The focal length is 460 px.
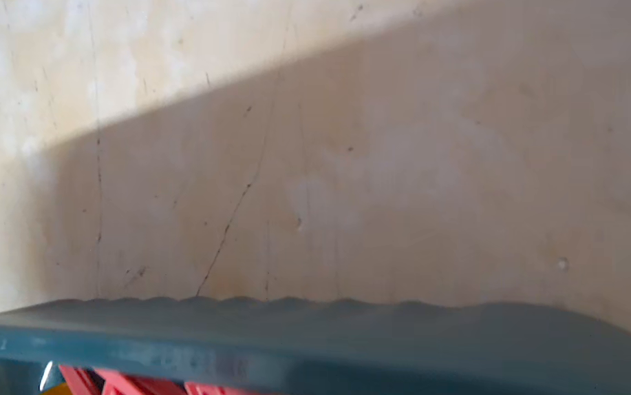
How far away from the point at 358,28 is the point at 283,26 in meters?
0.021

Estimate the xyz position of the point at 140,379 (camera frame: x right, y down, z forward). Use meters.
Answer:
(-0.059, 0.057, 0.149)

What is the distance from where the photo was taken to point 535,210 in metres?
0.104

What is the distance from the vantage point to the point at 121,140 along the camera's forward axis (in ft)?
0.514

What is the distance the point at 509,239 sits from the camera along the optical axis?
10.7cm

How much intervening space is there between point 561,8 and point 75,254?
17.1 centimetres

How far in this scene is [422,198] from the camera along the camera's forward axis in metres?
0.114

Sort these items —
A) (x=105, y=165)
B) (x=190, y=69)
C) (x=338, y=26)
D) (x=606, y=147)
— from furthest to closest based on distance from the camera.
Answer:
(x=105, y=165)
(x=190, y=69)
(x=338, y=26)
(x=606, y=147)

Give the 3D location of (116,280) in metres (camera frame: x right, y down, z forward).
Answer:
(-0.075, 0.029, 0.165)

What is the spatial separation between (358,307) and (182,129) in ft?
0.245

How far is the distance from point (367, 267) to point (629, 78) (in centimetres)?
6.5

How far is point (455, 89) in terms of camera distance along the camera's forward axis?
10.9 cm

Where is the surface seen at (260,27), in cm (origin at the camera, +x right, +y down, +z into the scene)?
(-1.6, -4.3, 12.9)

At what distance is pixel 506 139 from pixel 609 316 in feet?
0.128

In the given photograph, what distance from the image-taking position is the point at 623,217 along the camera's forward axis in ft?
0.322

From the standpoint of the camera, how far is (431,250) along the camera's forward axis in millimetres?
114

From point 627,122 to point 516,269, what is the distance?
34 millimetres

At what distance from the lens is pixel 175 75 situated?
0.470ft

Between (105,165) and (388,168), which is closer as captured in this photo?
(388,168)

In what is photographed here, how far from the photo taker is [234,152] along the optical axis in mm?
136

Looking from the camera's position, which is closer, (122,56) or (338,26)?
(338,26)

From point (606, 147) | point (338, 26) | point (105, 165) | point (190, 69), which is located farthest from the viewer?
point (105, 165)

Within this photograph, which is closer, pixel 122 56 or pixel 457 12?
pixel 457 12
